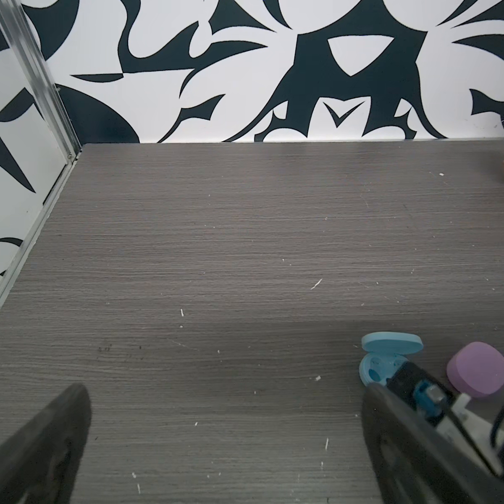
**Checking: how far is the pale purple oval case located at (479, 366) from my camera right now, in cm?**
29.5 cm.

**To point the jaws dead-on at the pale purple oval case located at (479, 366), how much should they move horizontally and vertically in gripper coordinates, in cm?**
Right 27.2 cm / down 15.4 cm.

